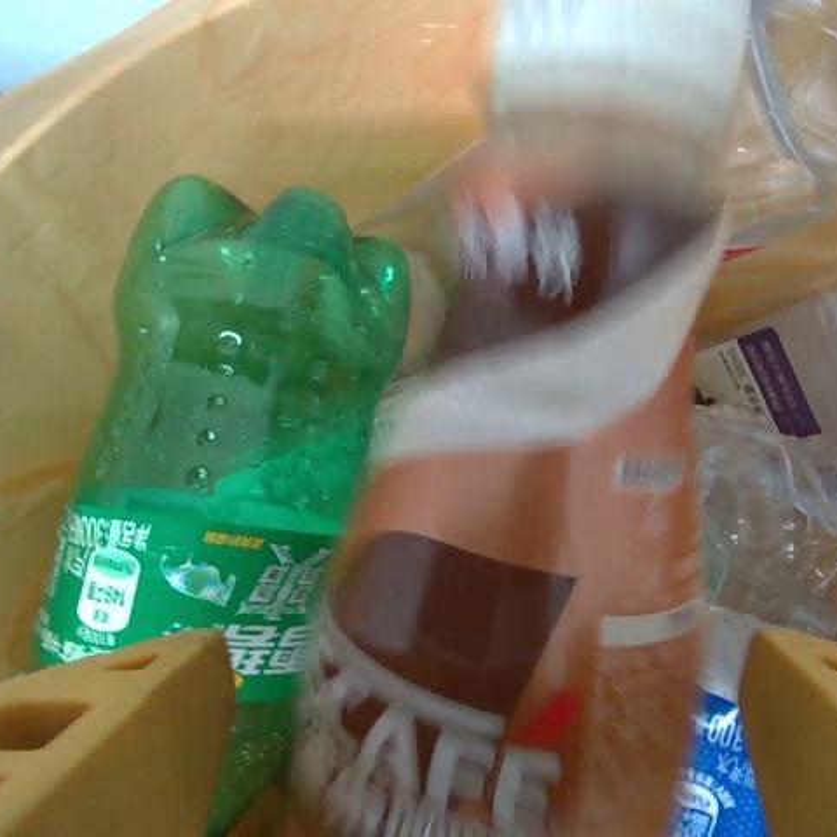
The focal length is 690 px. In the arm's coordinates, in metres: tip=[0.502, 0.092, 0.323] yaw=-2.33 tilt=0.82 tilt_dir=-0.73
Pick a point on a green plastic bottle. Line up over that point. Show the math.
Green plastic bottle: at (208, 454)
Spot straight below the gripper: (487, 662)
Error right in the image ≈ -0.054 m
Error up in the image ≈ 0.036 m
Image right, in the arm's axes = (cos(yaw), sin(yaw)) = (cos(-2.33), sin(-2.33)) = (-0.688, -0.725)
Image up, in the arm's axes = (-sin(yaw), cos(yaw)) = (0.725, -0.688)
Move = error right * image right + error up * image up = -0.054 * (-0.688, -0.725) + 0.036 * (0.725, -0.688) = (0.063, 0.014) m
Target = tip + move = (0.502, 0.092) + (0.063, 0.014) = (0.565, 0.106) m
Distance to move = sqrt(0.063^2 + 0.014^2) = 0.065 m
Lined up before the move (within 0.02 m)? 0.065 >= 0.02, so no
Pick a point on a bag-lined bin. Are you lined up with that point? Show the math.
Bag-lined bin: at (68, 211)
Spot straight below the gripper: (487, 662)
Error right in the image ≈ -0.096 m
Error up in the image ≈ 0.095 m
Image right, in the arm's axes = (cos(yaw), sin(yaw)) = (cos(-2.33), sin(-2.33)) = (-0.688, -0.725)
Image up, in the arm's axes = (-sin(yaw), cos(yaw)) = (0.725, -0.688)
Move = error right * image right + error up * image up = -0.096 * (-0.688, -0.725) + 0.095 * (0.725, -0.688) = (0.135, 0.004) m
Target = tip + move = (0.502, 0.092) + (0.135, 0.004) = (0.637, 0.096) m
Distance to move = sqrt(0.135^2 + 0.004^2) = 0.135 m
Lined up (within 0.02 m)? 0.135 >= 0.02, so no
